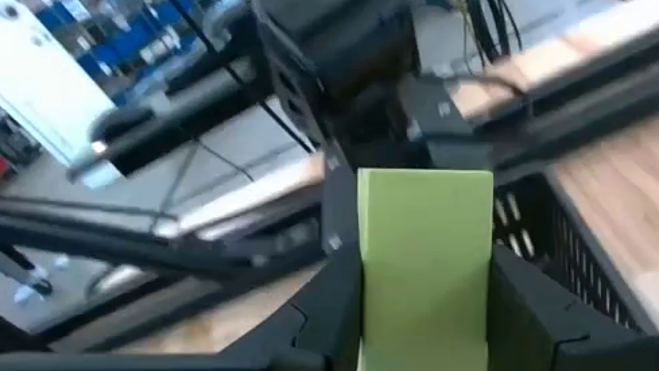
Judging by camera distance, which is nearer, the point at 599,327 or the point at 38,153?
the point at 599,327

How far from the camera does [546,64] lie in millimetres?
364

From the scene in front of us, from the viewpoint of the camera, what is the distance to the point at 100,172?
78.1cm

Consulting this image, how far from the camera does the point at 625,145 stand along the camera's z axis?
25.4cm

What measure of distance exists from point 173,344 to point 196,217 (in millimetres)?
173

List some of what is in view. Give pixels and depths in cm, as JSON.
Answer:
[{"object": "green block", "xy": [425, 300], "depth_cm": 9.0}]

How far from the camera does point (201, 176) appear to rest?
10.650ft

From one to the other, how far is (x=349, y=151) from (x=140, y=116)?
1.854 feet

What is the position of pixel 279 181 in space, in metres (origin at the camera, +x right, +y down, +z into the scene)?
(-0.050, -0.004, 0.458)

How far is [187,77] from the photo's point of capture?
796 millimetres

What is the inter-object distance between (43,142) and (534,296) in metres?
4.585

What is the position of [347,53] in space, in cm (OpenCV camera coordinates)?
(1.0, -7.0, 23.1)

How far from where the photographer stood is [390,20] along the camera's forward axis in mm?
233

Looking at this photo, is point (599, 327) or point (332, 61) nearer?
point (599, 327)

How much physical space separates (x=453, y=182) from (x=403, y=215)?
13 mm

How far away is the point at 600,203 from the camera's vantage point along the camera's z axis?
0.760 feet

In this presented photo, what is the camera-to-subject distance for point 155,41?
4616mm

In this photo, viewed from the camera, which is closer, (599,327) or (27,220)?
(599,327)
